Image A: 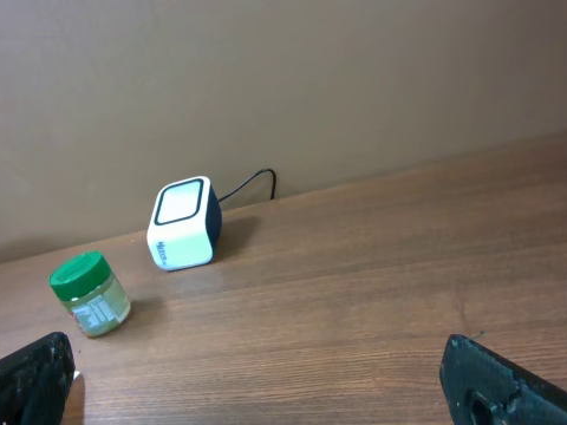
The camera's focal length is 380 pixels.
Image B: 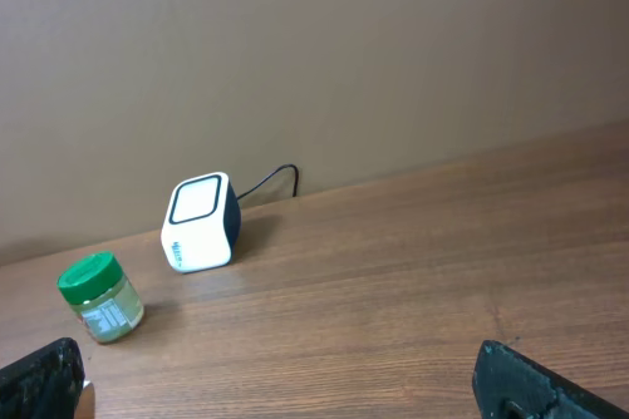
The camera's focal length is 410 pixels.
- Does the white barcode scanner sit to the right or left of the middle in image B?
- Left
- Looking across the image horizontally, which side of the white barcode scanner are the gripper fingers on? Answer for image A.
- Right
